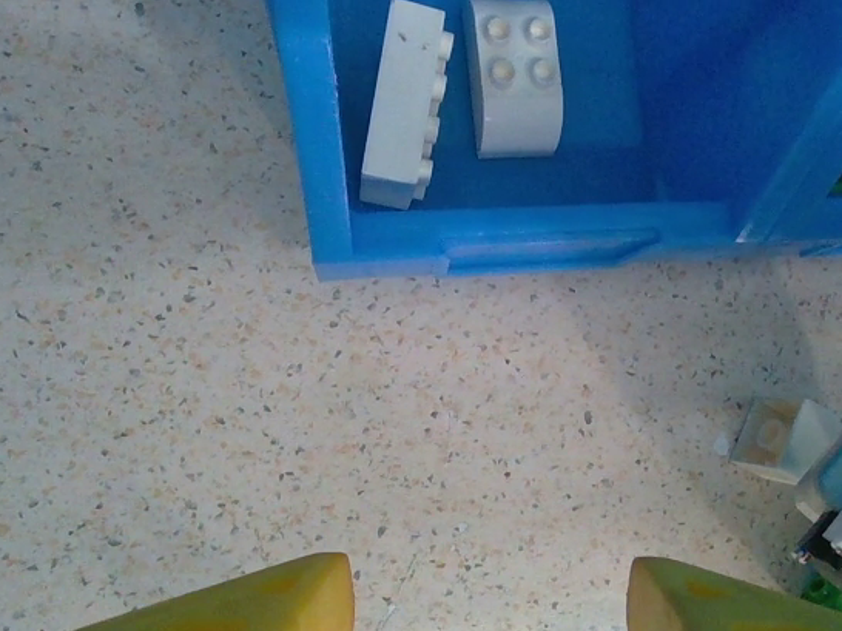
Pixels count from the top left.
What is the small white brick seen at [509, 36]'s position relative to the fingertips, in the tool frame?
A: right: 6 millimetres, then down: 82 millimetres, then forward: 191 millimetres
B: right: 6 millimetres, then up: 82 millimetres, then forward: 191 millimetres
B
